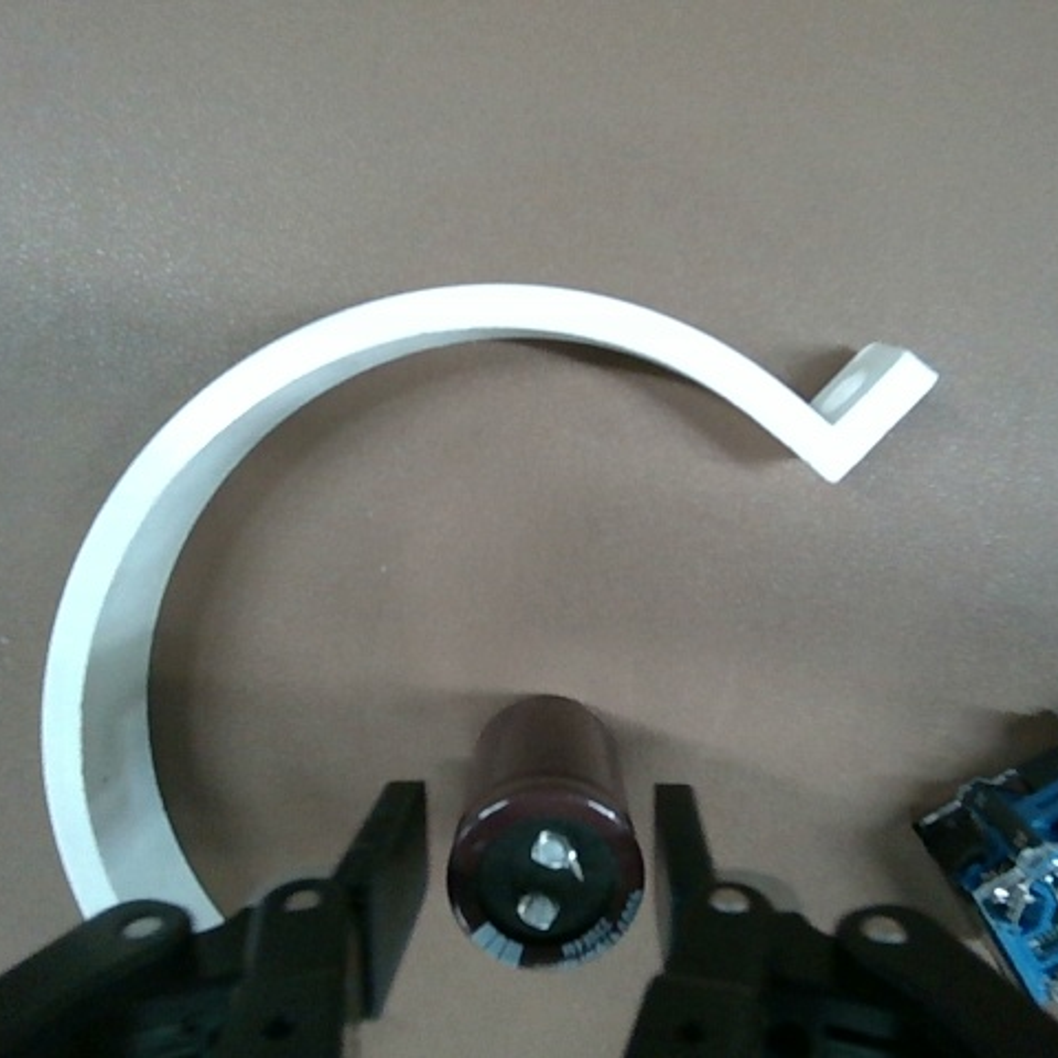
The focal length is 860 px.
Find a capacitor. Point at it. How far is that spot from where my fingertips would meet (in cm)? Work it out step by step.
Where the fingertips would meet: pixel (537, 861), depth ≈ 16.4 cm
Capacitor: pixel (547, 858), depth ≈ 12.2 cm
Ahead = object depth - fingertip depth = 12.2 - 16.4 = -4.2 cm
Right of the fingertips ≈ 0.4 cm
Down from the fingertips ≈ -1.6 cm
Distance = sqrt(ahead^2 + right^2 + down^2) = sqrt((-4.2)^2 + 0.4^2 + (-1.6)^2) = 4.5 cm
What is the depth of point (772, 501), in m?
0.165
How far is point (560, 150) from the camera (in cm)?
15.5
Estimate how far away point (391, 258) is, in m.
0.156
